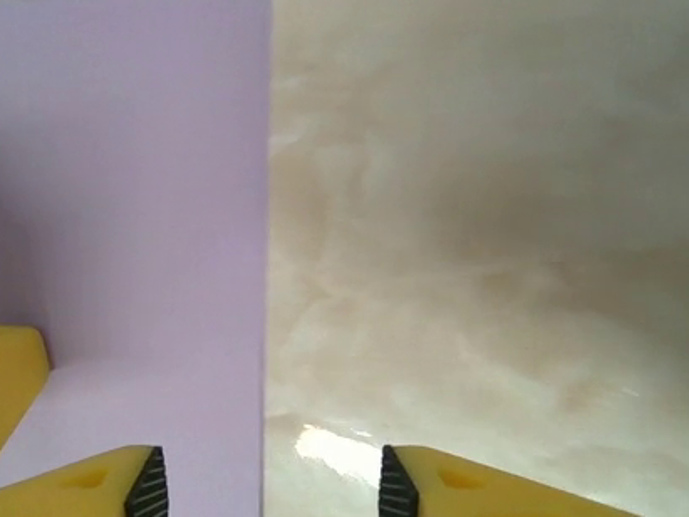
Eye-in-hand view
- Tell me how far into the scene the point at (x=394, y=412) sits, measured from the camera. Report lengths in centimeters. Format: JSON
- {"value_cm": 14}
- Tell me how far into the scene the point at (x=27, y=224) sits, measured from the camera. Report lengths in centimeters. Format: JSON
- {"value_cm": 19}
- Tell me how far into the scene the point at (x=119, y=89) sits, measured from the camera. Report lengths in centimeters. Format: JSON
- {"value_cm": 17}
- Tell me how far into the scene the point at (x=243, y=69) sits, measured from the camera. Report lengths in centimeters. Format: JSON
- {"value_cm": 15}
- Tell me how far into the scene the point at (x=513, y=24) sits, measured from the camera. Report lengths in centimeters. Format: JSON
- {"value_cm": 12}
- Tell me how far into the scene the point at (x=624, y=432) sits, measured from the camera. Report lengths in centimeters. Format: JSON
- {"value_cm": 12}
